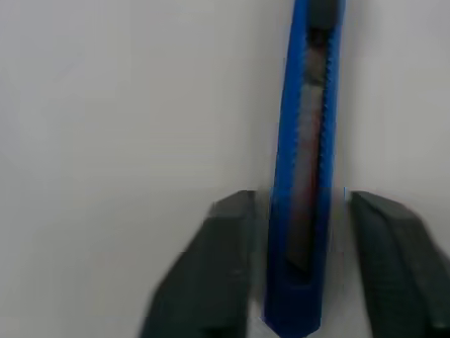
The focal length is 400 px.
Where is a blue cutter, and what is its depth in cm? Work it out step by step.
Pixel: (305, 120)
Edges: (278, 133), (335, 137)
Apparent span = √((335 − 278)² + (137 − 133)²) = 57 px
Physical span ≈ 1.5 cm
Depth = focal length × physical span ÷ apparent span = 400 × 1.5 ÷ 57 = 10.5 cm
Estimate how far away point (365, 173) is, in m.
0.104
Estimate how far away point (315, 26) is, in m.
0.106
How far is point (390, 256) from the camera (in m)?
0.073
